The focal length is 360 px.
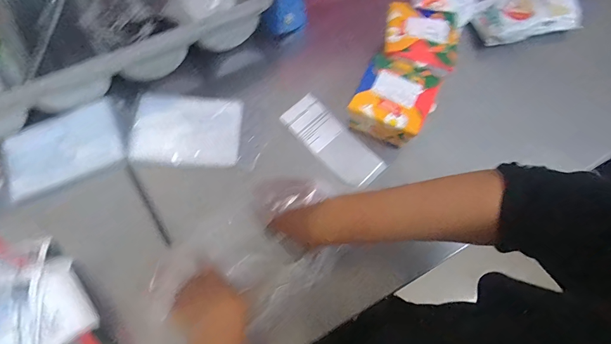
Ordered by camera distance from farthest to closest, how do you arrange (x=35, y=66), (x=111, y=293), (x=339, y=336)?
(x=339, y=336)
(x=35, y=66)
(x=111, y=293)

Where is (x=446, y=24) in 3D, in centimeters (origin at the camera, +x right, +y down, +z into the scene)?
(20.5, -21.4, 52.5)

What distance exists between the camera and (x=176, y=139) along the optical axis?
0.521m

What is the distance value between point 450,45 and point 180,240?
0.480 meters

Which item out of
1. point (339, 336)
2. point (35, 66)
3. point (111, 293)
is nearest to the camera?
point (111, 293)

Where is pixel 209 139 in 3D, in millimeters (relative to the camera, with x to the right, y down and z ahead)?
(-139, -47, 523)

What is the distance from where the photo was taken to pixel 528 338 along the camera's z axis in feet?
1.636

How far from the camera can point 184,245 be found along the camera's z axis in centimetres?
48.9

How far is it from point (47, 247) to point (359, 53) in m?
0.567

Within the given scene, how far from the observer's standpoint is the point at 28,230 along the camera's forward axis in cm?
46.5

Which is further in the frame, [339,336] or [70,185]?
[339,336]

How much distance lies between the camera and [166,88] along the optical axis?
21.40 inches

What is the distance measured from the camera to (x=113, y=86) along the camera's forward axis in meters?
0.533

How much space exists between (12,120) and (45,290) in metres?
0.248

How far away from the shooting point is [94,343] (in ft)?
1.308

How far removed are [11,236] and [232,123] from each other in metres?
0.316

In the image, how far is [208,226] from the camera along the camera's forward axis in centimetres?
50.1

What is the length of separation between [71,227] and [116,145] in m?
0.123

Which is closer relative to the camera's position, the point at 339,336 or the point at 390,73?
the point at 390,73

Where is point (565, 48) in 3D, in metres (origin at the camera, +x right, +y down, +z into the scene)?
(0.511, -0.243, 0.711)

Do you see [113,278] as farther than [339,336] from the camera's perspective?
No

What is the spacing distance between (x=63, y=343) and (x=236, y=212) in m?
0.240

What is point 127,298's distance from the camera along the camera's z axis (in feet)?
1.506
